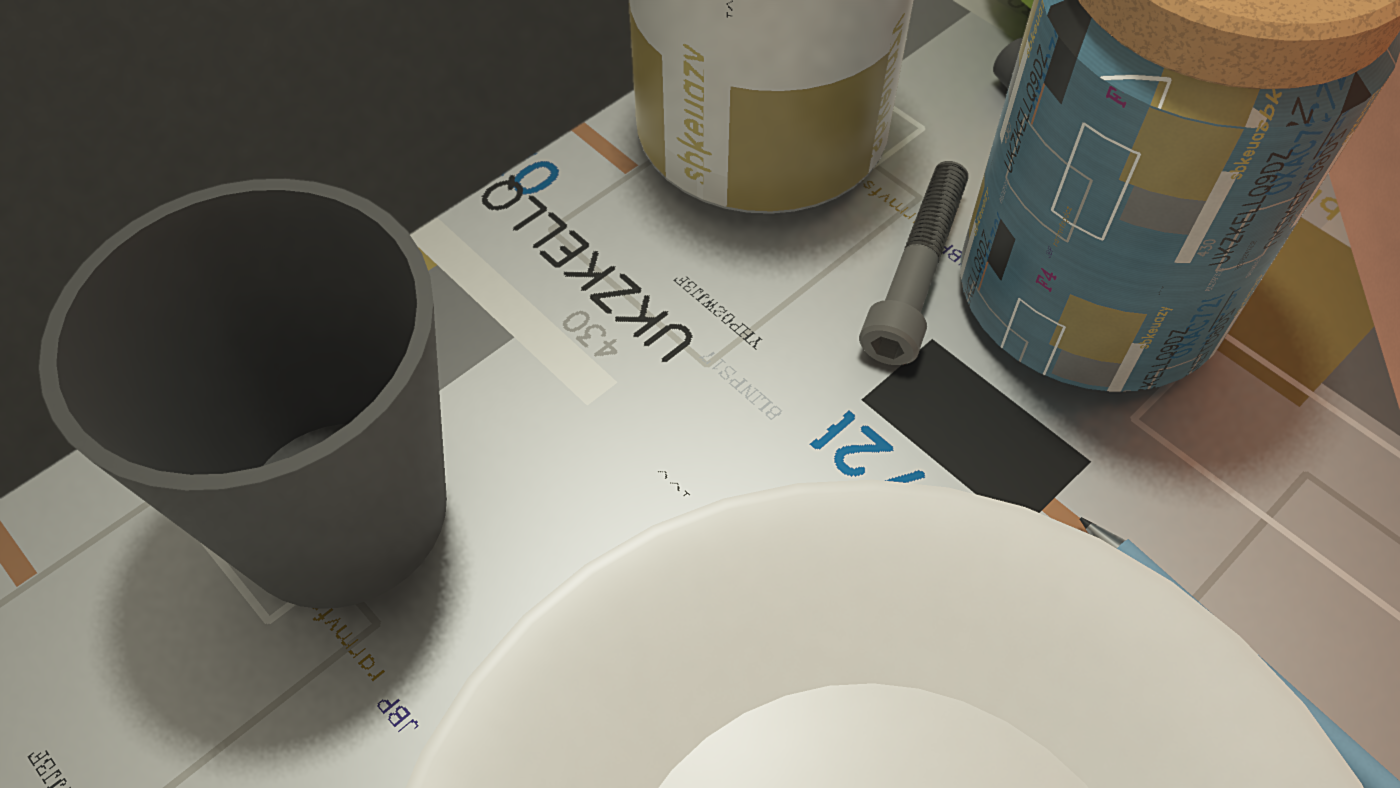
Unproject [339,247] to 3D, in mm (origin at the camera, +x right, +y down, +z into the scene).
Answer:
(-75, -30, 249)

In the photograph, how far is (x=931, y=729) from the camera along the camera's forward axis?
0.254 metres

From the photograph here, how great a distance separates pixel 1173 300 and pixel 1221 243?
2.0 centimetres

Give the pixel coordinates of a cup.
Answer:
[263,378]

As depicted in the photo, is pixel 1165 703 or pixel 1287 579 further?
pixel 1287 579

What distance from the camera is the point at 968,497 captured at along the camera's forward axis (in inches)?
10.52

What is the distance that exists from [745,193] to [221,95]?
1.294 feet

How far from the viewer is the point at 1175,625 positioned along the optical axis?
0.828ft

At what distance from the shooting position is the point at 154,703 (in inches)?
10.26

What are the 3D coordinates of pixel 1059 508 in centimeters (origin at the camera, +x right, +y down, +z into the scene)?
(8.6, 2.7, 28.7)

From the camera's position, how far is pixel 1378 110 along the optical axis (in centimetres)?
32.0

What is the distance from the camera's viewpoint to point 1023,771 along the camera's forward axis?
24.9 centimetres

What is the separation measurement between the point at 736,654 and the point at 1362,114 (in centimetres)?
16.5

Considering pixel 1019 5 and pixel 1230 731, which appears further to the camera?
pixel 1019 5

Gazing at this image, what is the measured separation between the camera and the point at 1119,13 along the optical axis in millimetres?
222

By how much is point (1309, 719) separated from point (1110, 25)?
142 mm

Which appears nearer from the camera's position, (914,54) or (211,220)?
(211,220)

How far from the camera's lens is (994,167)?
0.924 feet
